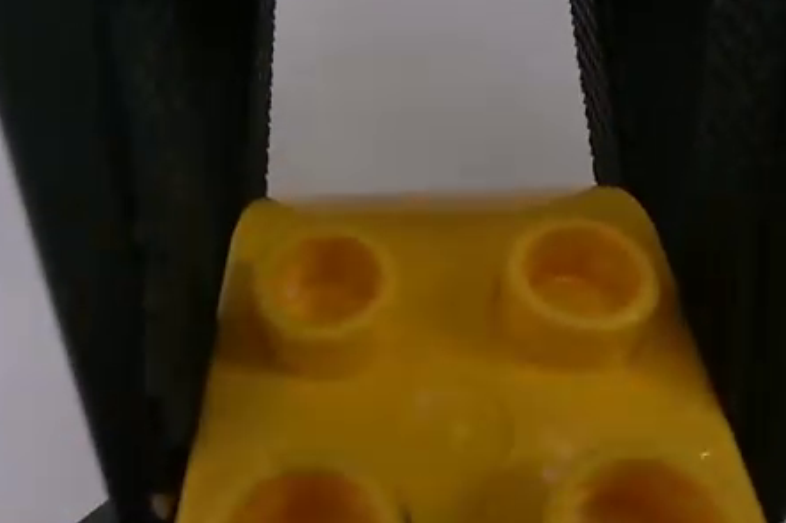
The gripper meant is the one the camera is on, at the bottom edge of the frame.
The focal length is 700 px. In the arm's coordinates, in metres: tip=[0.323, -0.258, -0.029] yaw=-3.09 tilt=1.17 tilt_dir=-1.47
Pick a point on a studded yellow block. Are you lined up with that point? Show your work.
Studded yellow block: at (460, 426)
Spot straight below the gripper: (391, 507)
Error right in the image ≈ 0.009 m
Error up in the image ≈ -0.011 m (as if seen from straight overhead; perspective puts the point's pixel above the landing spot)
Image right, in the arm's axes = (cos(yaw), sin(yaw)) = (cos(-3.09), sin(-3.09)) = (-0.999, -0.052)
Image up, in the arm's axes = (-sin(yaw), cos(yaw)) = (0.052, -0.999)
Move = error right * image right + error up * image up = 0.009 * (-0.999, -0.052) + (-0.011) * (0.052, -0.999) = (-0.010, 0.011) m
New position = tip + move = (0.323, -0.258) + (-0.010, 0.011) = (0.313, -0.247) m
Length of the move = sqrt((-0.010)^2 + 0.011^2) = 0.015 m
Lined up (within 0.02 m)? 0.015 < 0.02, so yes
